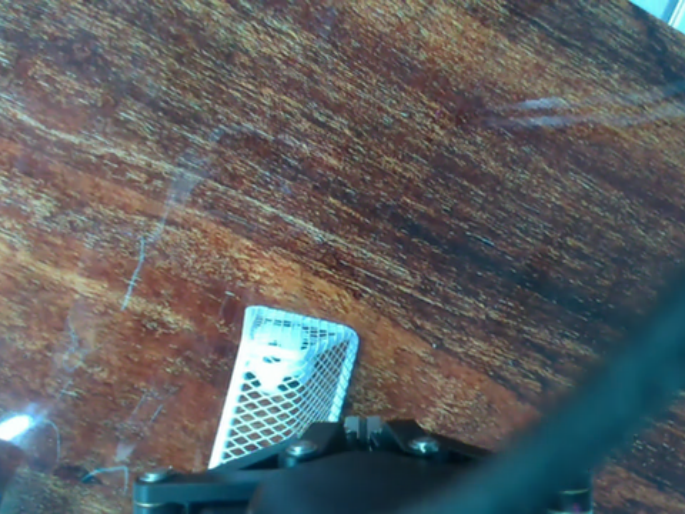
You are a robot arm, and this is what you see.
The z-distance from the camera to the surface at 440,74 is 323 mm.
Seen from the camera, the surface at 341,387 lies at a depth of 340 mm.
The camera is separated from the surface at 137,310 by 322 mm.
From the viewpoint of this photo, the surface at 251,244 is 325 mm away.
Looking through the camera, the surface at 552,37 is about 328 mm away.
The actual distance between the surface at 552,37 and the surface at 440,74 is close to 63 mm.
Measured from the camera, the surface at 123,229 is 315 mm away.
